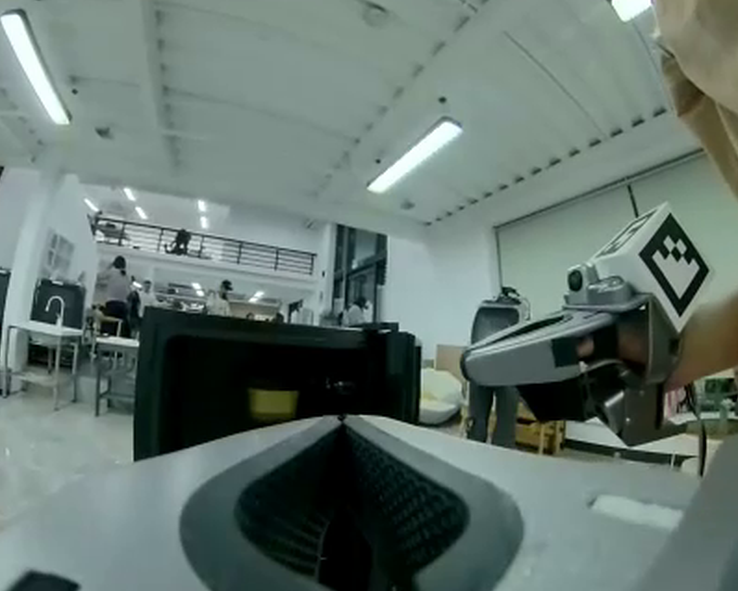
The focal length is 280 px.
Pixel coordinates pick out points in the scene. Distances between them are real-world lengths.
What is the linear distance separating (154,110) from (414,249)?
12.879 ft

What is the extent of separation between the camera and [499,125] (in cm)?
222.5

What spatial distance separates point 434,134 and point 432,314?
2.70 meters

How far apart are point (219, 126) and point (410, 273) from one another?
3426 mm

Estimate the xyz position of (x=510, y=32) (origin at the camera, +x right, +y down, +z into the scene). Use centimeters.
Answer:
(99.3, -170.8, 132.1)

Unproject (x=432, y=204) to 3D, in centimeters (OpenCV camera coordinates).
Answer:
(89.7, -124.4, 372.8)

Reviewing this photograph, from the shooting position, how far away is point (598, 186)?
237.5 cm

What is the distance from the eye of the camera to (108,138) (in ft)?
6.25

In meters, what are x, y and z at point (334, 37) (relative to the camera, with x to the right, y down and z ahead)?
(-0.192, -1.714, 1.426)

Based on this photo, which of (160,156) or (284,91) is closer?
(284,91)

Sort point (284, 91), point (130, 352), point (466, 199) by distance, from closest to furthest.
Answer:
point (284, 91) < point (130, 352) < point (466, 199)

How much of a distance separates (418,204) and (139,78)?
3417mm

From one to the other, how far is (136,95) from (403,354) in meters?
2.90

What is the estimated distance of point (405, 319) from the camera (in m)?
4.55

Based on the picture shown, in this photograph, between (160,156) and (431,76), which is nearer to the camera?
(431,76)

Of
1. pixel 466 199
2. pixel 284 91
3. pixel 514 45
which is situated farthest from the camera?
pixel 466 199

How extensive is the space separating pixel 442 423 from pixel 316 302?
8.184 feet

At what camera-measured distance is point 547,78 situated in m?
1.65

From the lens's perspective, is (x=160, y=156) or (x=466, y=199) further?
(x=466, y=199)

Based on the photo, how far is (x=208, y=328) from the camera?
14.05 inches

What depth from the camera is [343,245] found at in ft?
14.82

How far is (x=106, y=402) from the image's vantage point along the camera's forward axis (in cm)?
220.3

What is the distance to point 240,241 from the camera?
388.0 centimetres
